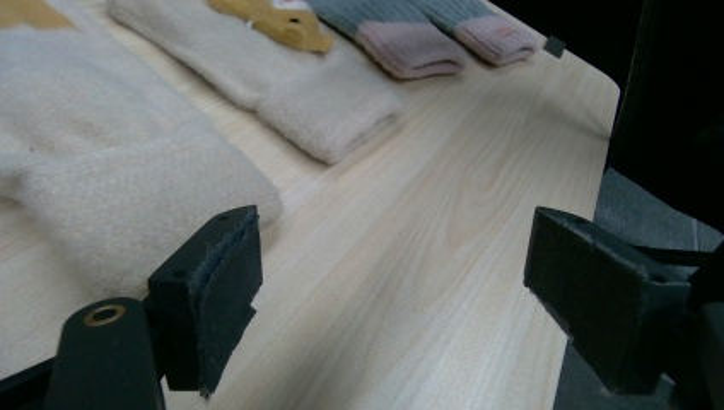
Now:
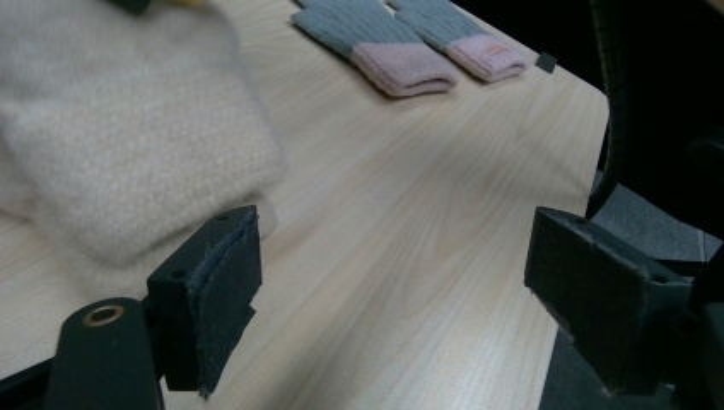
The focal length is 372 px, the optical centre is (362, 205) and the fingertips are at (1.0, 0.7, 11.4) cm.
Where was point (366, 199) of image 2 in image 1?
[373, 185]
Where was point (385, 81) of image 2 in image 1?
[391, 62]
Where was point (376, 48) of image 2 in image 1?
[382, 28]
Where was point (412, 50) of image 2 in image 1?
[419, 30]
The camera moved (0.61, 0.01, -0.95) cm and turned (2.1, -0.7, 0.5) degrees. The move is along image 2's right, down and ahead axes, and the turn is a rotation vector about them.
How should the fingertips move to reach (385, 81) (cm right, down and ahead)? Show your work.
In image 1: (391, 62)
Lens distortion: small
With the camera's turn undone = (391, 62) rotated by (-2.1, 0.7, -0.5) degrees = (394, 77)
Parallax in x = 394 - 385 = 9 px, too small to triangulate
Depth by eye ≈ 25.9 cm
Right of the camera = (x - centre x) · depth / focal length = (385 - 362) · 25.9 / 372 = 1.6 cm
Down from the camera = (y - centre y) · depth / focal length = (81 - 205) · 25.9 / 372 = -8.6 cm
From the fingertips = (right, down, depth) - fingertips = (1.6, -8.6, 25.9) - (1.0, 0.7, 11.4) = (0.6, -9.3, 14.5) cm
If I closed now, would that point be between the fingertips? no
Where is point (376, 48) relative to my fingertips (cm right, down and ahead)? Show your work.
In image 1: (382, 28)
Lens distortion: small
With the camera's turn undone = (382, 28) rotated by (-2.1, 0.7, -0.5) degrees = (385, 44)
Parallax in x = 385 - 376 = 9 px, too small to triangulate
Depth by eye ≈ 27.8 cm
Right of the camera = (x - centre x) · depth / focal length = (376 - 362) · 27.8 / 372 = 1.0 cm
Down from the camera = (y - centre y) · depth / focal length = (48 - 205) · 27.8 / 372 = -11.7 cm
From the fingertips = (right, down, depth) - fingertips = (1.0, -11.7, 27.8) - (1.0, 0.7, 11.4) = (0.0, -12.4, 16.4) cm
If I closed now, would that point be between the fingertips? no
